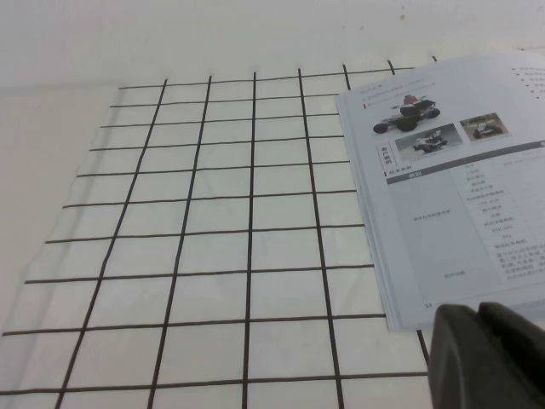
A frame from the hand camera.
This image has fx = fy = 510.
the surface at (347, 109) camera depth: 0.466 m
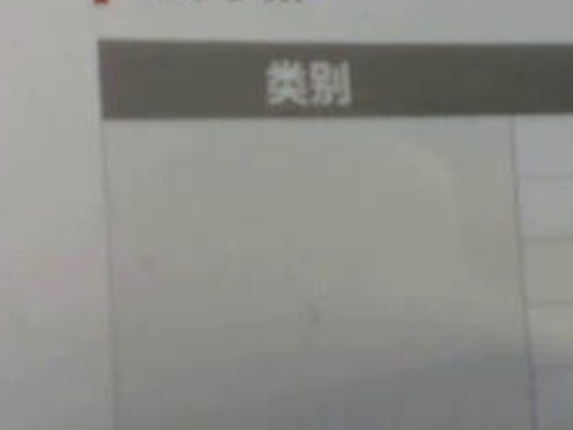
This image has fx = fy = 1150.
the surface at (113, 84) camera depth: 0.125 m
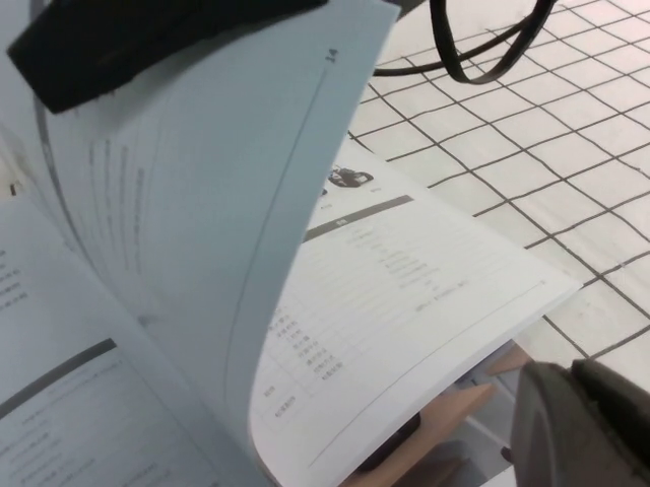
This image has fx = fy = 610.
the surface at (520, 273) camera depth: 0.414 m
